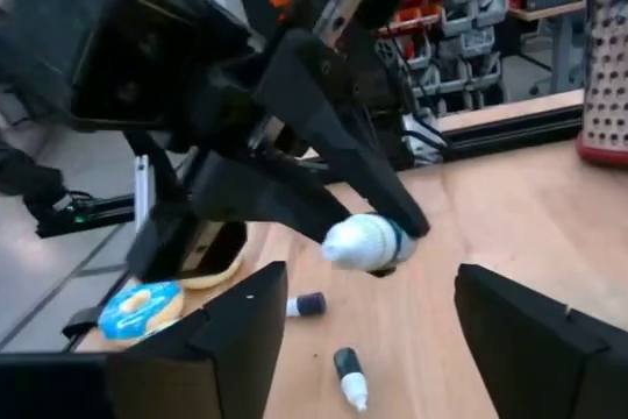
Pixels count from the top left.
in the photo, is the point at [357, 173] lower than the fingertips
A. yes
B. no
B. no
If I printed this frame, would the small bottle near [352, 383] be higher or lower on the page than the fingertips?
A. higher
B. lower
B. lower
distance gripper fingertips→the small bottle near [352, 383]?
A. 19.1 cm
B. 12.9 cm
A. 19.1 cm
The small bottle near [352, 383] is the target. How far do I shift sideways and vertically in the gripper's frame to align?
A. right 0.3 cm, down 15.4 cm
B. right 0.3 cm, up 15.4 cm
A. right 0.3 cm, down 15.4 cm
